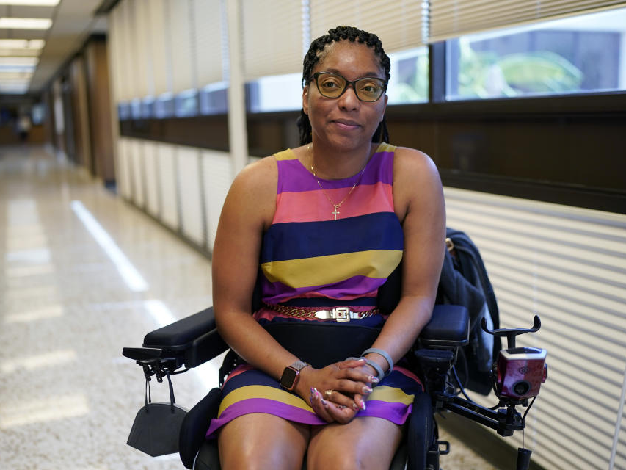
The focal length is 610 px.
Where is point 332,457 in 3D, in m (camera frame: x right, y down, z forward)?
(0.04, 0.45, 1.23)

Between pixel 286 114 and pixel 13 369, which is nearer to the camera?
pixel 13 369

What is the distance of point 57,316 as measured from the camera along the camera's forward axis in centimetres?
410

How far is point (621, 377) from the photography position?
1707 millimetres

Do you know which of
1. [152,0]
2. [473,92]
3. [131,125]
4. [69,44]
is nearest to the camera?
[473,92]

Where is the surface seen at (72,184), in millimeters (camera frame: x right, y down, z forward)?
(-5103, -1066, 12998)

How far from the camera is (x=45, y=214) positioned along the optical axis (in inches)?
343

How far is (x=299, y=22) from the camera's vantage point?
11.4 feet

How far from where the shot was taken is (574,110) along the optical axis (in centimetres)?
177

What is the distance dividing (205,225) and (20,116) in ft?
122

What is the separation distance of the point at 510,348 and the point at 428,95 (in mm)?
1422

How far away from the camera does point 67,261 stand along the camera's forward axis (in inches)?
224

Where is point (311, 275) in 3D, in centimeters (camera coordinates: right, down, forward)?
(0, 10, 152)

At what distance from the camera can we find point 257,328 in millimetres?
1533

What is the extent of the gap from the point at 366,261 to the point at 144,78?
720 cm

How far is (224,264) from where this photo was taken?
1.55m

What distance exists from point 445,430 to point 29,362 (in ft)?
7.35

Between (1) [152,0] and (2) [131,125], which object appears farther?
(2) [131,125]

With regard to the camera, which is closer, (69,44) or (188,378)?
(188,378)

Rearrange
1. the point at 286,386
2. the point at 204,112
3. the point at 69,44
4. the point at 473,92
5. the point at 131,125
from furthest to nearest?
the point at 69,44 → the point at 131,125 → the point at 204,112 → the point at 473,92 → the point at 286,386

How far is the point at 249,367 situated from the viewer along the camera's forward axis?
154cm

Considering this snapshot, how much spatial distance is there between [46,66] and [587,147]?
60.9ft

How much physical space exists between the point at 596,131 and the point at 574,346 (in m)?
0.66
